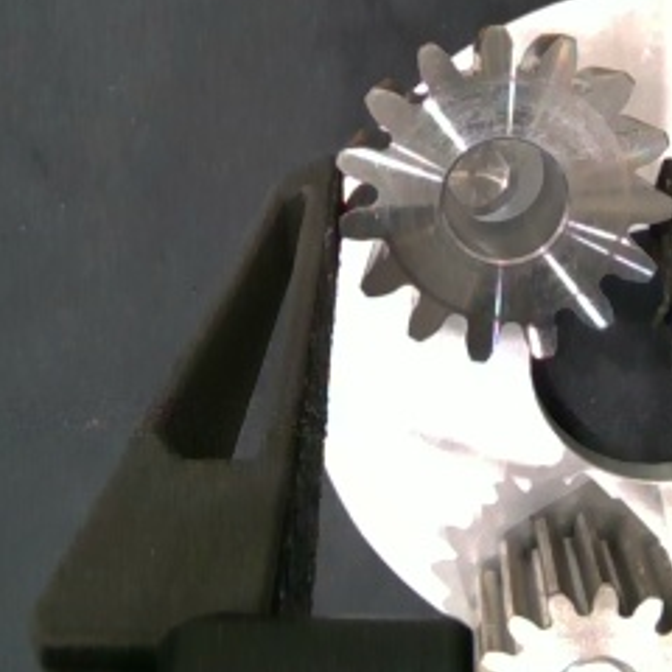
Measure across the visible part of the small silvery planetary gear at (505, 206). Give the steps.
Physical size ≈ 3.7 cm
Opposite edges: (491, 28), (515, 324)
Size in pixels = √((515 - 491)² + (324 - 28)²) = 297 px
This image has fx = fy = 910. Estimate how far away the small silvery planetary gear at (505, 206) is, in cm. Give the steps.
Depth = focal length × physical size / size in pixels = 910 × 3.7 / 297 = 11.3 cm
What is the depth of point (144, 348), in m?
0.181
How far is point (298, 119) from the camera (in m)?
0.171
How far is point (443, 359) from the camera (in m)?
0.176
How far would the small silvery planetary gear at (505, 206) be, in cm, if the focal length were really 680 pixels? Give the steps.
Depth = focal length × physical size / size in pixels = 680 × 3.7 / 297 = 8.5 cm
